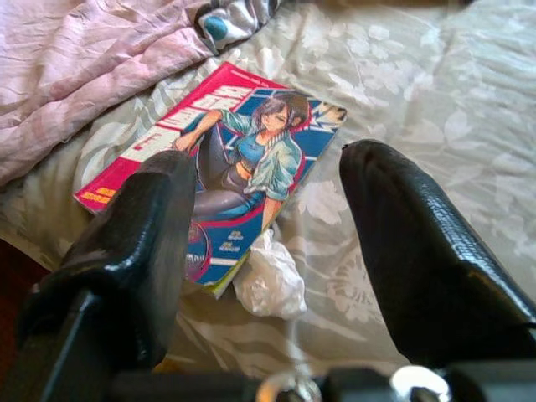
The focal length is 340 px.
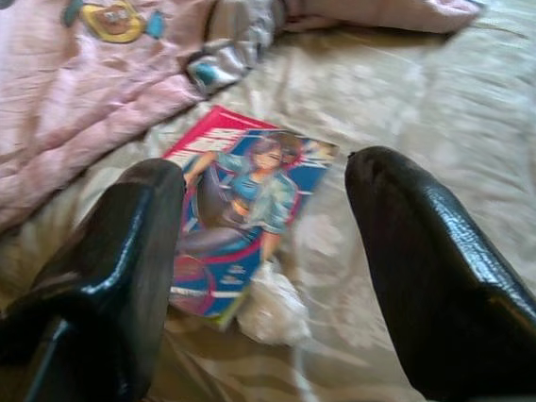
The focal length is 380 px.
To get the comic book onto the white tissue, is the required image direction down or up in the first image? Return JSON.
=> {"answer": "down"}
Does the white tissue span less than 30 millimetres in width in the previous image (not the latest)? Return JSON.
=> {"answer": false}
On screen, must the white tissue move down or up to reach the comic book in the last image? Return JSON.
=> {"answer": "up"}
